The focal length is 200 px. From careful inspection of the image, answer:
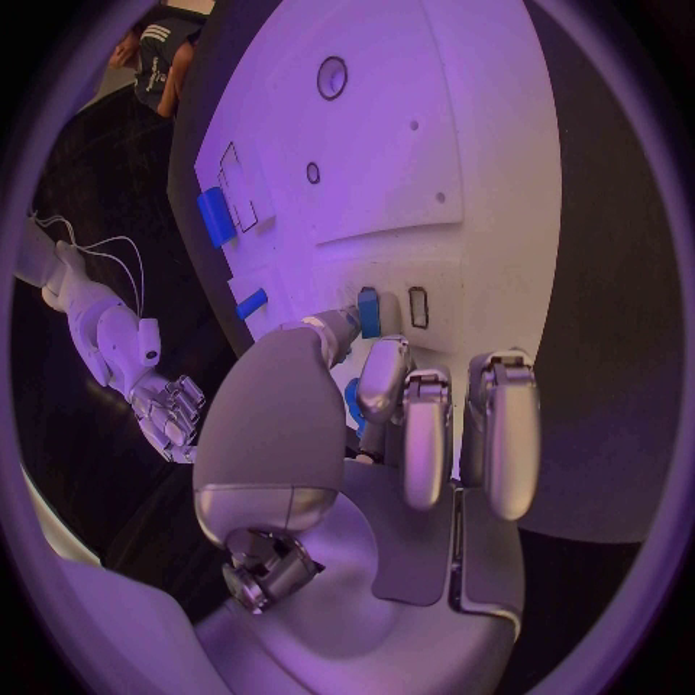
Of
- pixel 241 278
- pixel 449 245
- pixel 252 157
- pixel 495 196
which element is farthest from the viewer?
pixel 241 278

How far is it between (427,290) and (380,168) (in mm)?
67

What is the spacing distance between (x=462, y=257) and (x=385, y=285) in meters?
0.054

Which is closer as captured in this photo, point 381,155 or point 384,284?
point 381,155

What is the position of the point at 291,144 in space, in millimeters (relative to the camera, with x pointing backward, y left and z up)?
(-114, 45, 124)

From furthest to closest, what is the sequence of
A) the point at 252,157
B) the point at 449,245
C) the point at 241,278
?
the point at 241,278 > the point at 252,157 > the point at 449,245

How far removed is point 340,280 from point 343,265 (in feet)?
0.036

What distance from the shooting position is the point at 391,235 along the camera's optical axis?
11.8 cm

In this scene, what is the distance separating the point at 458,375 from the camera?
14.2cm

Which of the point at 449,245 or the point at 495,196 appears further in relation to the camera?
the point at 449,245

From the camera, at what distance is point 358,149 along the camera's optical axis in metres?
0.095

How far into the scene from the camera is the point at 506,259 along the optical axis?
0.087 m

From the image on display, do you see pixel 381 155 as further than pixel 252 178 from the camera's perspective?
No

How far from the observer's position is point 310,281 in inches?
7.05

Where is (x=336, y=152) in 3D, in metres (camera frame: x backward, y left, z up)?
(-0.102, 0.009, 0.100)

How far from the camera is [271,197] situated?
153 mm

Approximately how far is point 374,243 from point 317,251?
0.054 meters

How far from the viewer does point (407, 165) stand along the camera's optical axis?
3.42 inches

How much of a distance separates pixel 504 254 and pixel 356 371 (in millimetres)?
162

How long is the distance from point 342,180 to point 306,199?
1.44 inches

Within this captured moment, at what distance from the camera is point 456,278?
0.351 feet

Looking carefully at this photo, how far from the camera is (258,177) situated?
14.2 centimetres

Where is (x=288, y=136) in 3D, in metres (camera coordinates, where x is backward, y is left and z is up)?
(-0.112, 0.047, 0.129)
